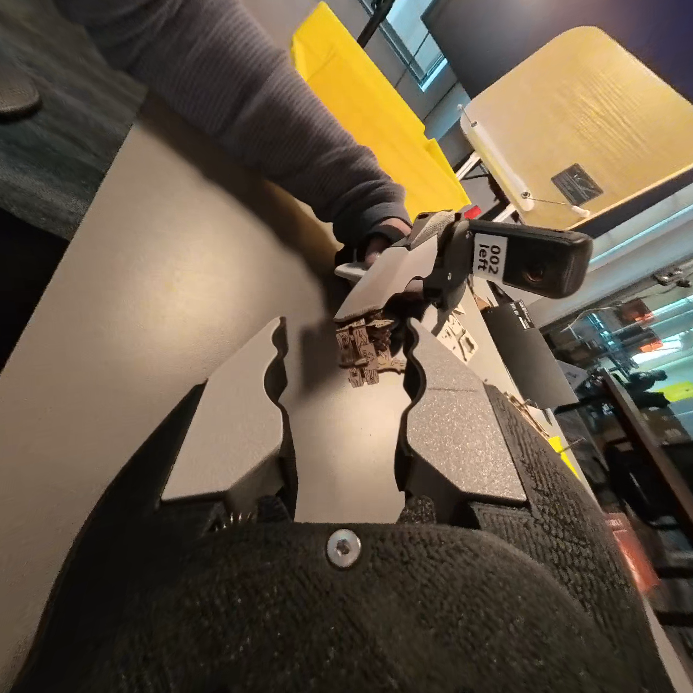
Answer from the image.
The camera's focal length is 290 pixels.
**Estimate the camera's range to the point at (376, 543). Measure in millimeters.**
roughly 51 millimeters

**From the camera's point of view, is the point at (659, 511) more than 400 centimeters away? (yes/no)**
no

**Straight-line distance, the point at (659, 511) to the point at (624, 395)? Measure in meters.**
roughly 0.866 meters

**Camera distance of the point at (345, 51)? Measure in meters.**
roughly 0.443 meters

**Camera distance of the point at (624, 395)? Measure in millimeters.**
roughly 1994 millimeters

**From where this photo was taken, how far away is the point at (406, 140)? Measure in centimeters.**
roughly 37.2 centimeters

